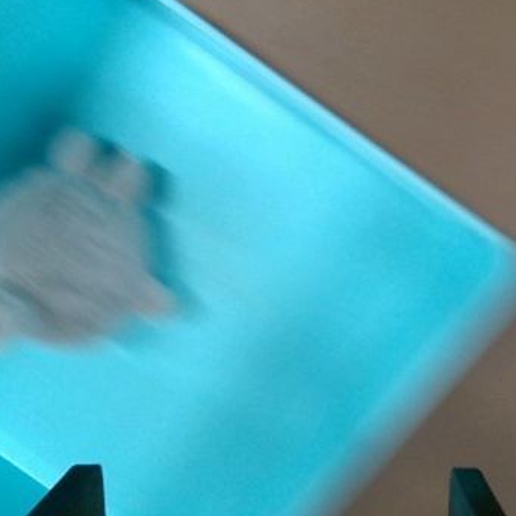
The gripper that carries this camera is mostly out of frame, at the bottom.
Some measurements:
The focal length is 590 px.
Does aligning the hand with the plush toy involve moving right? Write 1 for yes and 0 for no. 0
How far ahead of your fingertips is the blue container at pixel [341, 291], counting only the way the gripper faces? 17.1 centimetres.
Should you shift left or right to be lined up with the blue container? Right.
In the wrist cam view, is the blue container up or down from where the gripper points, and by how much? 4.0 centimetres up.
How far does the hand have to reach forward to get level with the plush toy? 12.3 centimetres.
